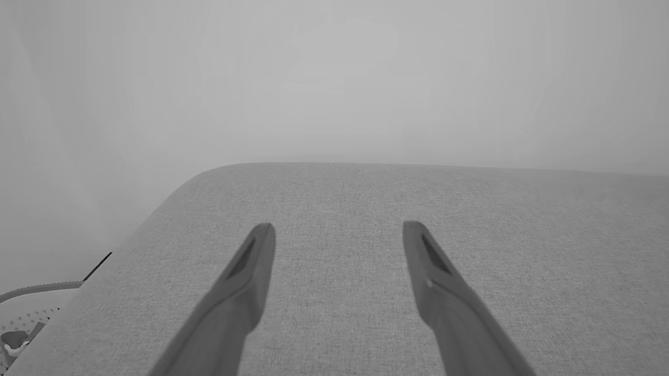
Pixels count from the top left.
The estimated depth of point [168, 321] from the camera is 27 cm.
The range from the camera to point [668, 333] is 23 cm.
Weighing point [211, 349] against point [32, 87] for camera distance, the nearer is point [211, 349].
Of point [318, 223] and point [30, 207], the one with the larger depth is point [30, 207].
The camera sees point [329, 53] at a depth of 57 cm.
